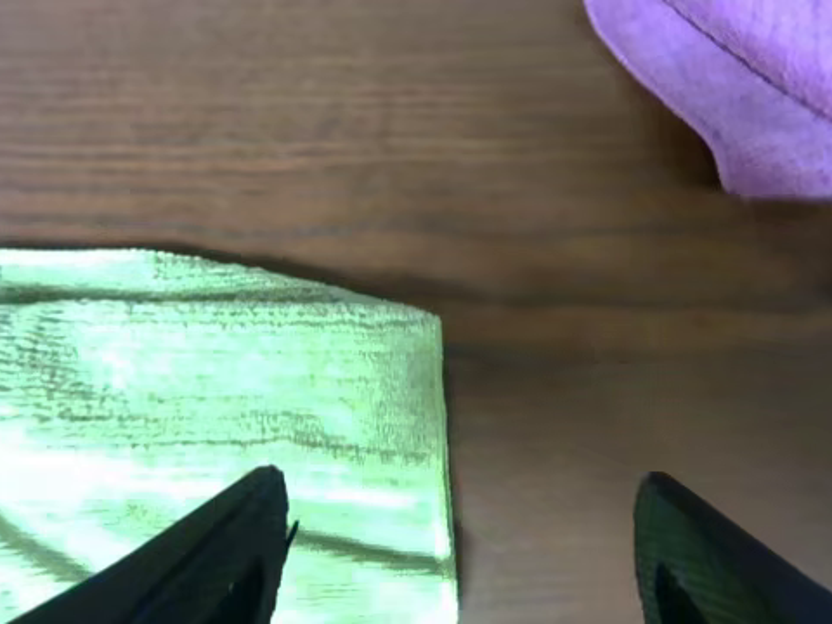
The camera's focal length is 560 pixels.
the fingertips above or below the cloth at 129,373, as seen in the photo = below
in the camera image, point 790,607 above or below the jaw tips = below
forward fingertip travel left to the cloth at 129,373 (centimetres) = 8.9
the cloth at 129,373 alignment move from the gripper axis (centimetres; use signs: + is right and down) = -11.0, 2.6
